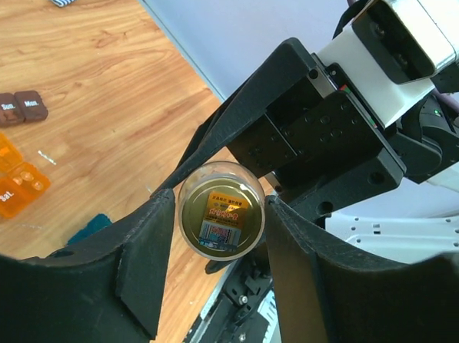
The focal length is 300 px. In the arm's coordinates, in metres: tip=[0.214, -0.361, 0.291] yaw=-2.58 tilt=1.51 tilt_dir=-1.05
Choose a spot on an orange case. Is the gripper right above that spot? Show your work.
Orange case: at (8, 195)
Spot straight below the gripper: (216, 198)
Gap right in the image ≈ -0.092 m
Gap up in the image ≈ 0.079 m
Image right, in the arm's axes = (cos(yaw), sin(yaw)) = (cos(-2.58), sin(-2.58)) = (-0.846, -0.533)
Image up, in the arm's axes = (-sin(yaw), cos(yaw)) = (0.533, -0.846)
Move = gap right × image right + gap up × image up = -0.092 × (-0.846, -0.533) + 0.079 × (0.533, -0.846) = (0.120, -0.018) m
New position = tip + move = (0.214, -0.361) + (0.120, -0.018) = (0.334, -0.379) m
Distance to move = √(0.120² + (-0.018)²) = 0.121 m
Lined up (within 0.02 m)? 0.121 ≥ 0.02, so no
